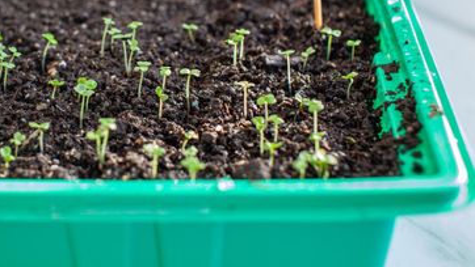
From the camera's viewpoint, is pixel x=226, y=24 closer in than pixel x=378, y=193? No
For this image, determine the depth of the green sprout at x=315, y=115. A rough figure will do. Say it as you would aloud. Five hundred eight millimetres
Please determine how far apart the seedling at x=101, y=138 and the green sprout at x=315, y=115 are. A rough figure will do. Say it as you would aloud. Eighty-nine millimetres
